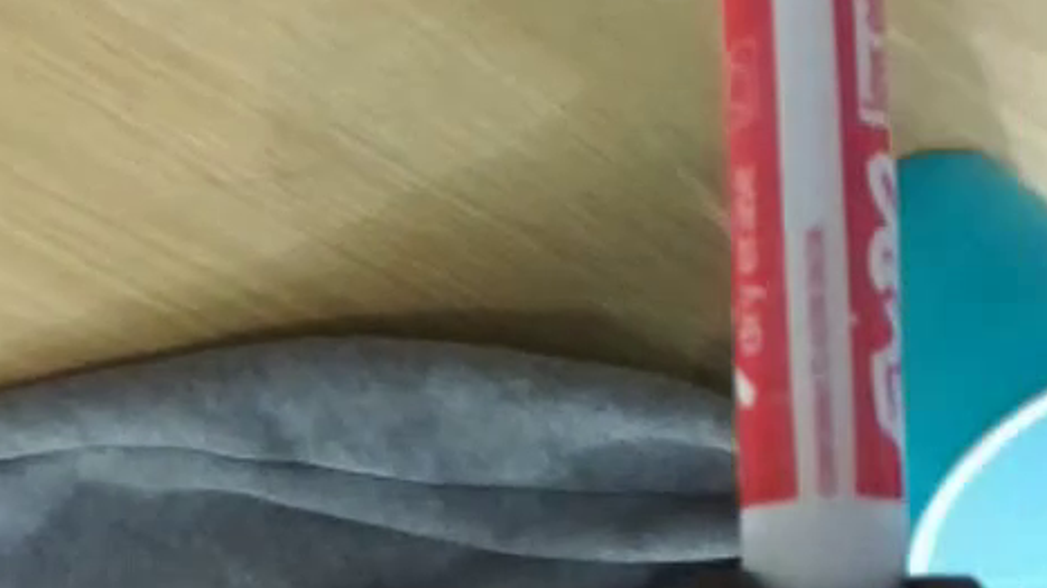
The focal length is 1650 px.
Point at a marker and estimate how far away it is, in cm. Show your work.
Position in the image: (814, 209)
Edges: (732, 303), (898, 296)
Size in pixels = sqrt((898 - 732)**2 + (303 - 296)**2) = 166 px
Physical size ~ 1.7 cm
Depth = focal length * physical size / size in pixels = 1650 * 1.7 / 166 = 16.9 cm
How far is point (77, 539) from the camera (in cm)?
43.7
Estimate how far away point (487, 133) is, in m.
0.394
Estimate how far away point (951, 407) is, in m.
0.351
